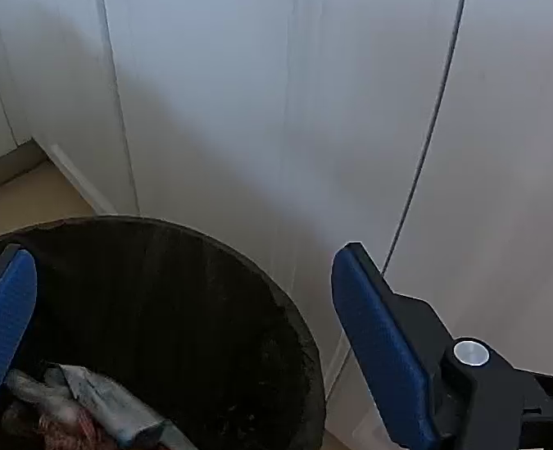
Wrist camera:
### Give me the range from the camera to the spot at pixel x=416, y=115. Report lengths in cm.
26.4 cm

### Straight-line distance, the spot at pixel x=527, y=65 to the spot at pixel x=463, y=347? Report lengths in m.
0.168 m

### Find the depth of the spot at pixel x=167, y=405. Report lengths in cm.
41.0 cm

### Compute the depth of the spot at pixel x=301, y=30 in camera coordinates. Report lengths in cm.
28.6 cm

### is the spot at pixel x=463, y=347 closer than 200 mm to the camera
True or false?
true

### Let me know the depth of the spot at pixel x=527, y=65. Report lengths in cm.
20.2 cm

